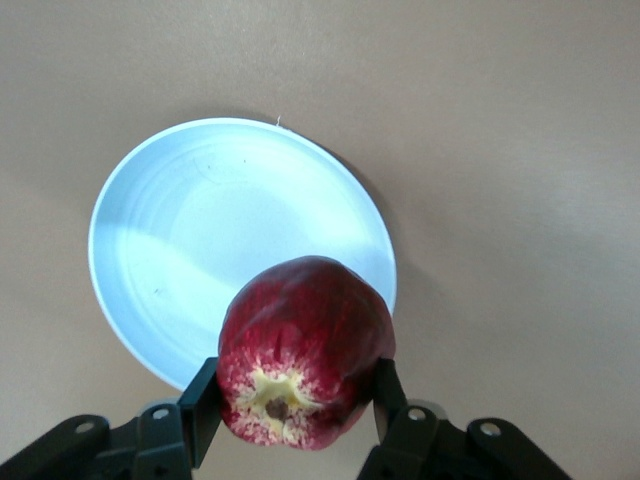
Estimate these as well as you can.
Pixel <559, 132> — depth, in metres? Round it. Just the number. 0.23
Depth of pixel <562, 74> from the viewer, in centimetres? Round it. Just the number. 22
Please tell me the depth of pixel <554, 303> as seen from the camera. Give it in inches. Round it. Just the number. 10
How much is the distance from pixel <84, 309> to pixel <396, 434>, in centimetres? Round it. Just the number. 28
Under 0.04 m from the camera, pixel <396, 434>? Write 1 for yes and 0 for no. 0
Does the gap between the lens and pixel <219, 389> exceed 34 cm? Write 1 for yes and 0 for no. 0
